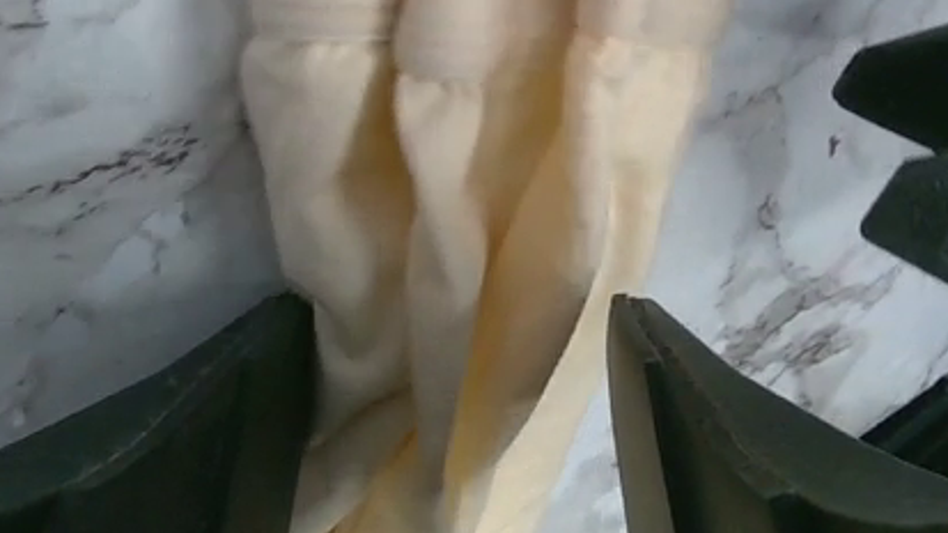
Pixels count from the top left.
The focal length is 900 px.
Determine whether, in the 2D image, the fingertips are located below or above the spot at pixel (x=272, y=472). Above
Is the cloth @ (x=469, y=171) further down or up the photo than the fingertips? Up
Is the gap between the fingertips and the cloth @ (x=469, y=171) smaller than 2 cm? Nope
